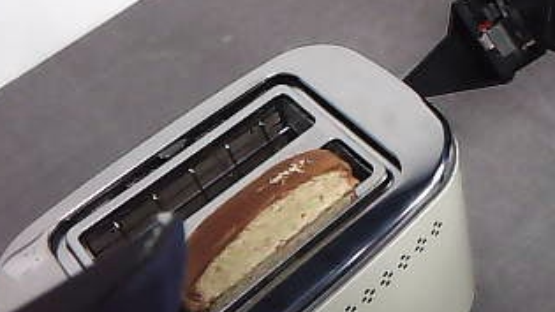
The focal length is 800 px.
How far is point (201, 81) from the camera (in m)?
0.758
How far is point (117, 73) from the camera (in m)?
0.785
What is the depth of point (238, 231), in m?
0.404
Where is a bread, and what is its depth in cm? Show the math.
Pixel: (298, 193)
Endpoints: (234, 194), (281, 256)
Apparent size = √((281 − 234)² + (256 − 194)²) = 78 px
Real size ≈ 4.0 cm
Depth = focal length × real size ÷ apparent size = 800 × 4.0 ÷ 78 = 41.0 cm
